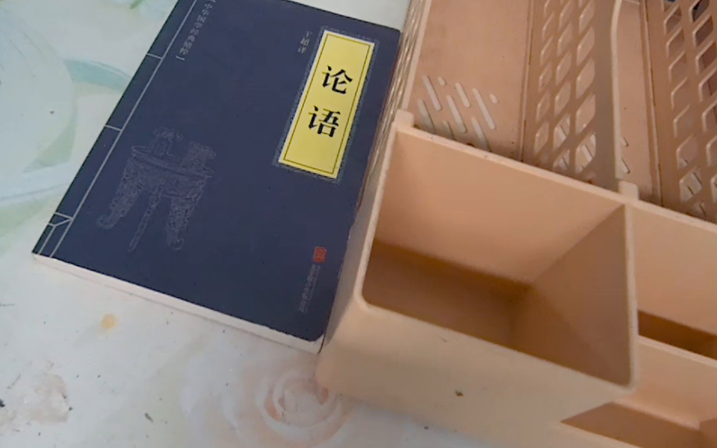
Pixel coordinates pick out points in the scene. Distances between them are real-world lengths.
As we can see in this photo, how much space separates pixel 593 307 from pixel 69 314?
20.7 cm

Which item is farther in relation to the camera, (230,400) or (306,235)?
(306,235)

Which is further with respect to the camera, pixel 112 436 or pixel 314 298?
pixel 314 298

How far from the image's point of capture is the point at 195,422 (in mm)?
222

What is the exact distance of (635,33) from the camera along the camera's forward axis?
0.401 m

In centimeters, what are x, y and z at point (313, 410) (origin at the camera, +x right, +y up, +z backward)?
(-2.0, -7.3, -23.5)

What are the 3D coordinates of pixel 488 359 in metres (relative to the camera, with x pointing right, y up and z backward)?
(0.037, -0.037, -0.169)

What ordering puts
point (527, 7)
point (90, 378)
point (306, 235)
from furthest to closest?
point (527, 7) > point (306, 235) > point (90, 378)

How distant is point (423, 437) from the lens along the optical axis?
24.1 cm

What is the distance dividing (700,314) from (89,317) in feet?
0.843

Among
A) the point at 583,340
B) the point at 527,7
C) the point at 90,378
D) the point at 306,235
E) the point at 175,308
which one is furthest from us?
the point at 527,7

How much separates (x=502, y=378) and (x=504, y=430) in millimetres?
56

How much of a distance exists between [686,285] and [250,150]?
19.7 centimetres

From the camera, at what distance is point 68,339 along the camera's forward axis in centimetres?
22.5

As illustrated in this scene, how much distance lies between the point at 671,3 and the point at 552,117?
0.175m

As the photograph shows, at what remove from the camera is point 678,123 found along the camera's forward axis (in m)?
0.338

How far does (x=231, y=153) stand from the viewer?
0.275 metres

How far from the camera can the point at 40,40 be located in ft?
0.948

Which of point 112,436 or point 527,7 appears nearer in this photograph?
point 112,436

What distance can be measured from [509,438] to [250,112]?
7.41 inches

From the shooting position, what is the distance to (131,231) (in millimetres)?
245

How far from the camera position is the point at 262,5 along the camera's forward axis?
12.81 inches

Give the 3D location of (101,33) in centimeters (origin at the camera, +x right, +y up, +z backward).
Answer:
(-14.8, 10.1, -30.1)
